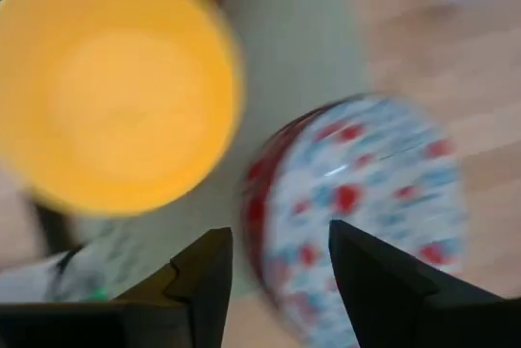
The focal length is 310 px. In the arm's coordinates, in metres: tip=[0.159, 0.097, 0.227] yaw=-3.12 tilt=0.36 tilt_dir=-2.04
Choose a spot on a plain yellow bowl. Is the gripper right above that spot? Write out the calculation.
Plain yellow bowl: pixel (106, 91)
Where the gripper would land: (222, 189)
Error right in the picture ≈ -0.074 m
Error up in the picture ≈ 0.064 m
Picture right, in the arm's axes = (cos(yaw), sin(yaw)) = (cos(-3.12), sin(-3.12)) = (-1.000, -0.022)
Picture up, in the arm's axes = (-sin(yaw), cos(yaw)) = (0.022, -1.000)
Move = error right × picture right + error up × picture up = -0.074 × (-1.000, -0.022) + 0.064 × (0.022, -1.000) = (0.075, -0.062) m
Goal = tip + move = (0.159, 0.097) + (0.075, -0.062) = (0.234, 0.035) m
Length of the move = √(0.075² + (-0.062)²) = 0.097 m
Lined up (within 0.02 m)? 0.097 ≥ 0.02, so no
